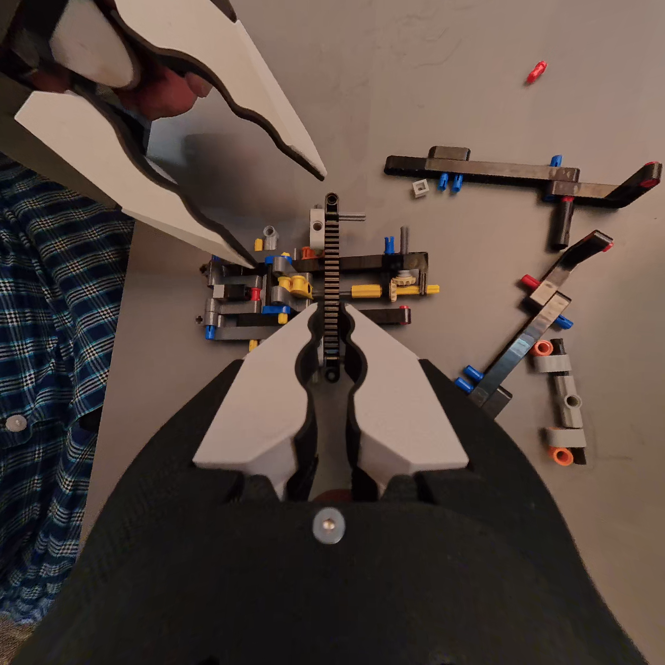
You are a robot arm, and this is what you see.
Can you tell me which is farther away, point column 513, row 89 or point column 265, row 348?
point column 513, row 89
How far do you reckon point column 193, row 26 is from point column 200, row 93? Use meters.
0.068
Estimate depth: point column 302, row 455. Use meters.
0.072
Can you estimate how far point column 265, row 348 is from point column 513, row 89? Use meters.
0.212
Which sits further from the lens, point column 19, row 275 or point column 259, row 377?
point column 19, row 275
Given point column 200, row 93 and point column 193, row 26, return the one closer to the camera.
point column 193, row 26
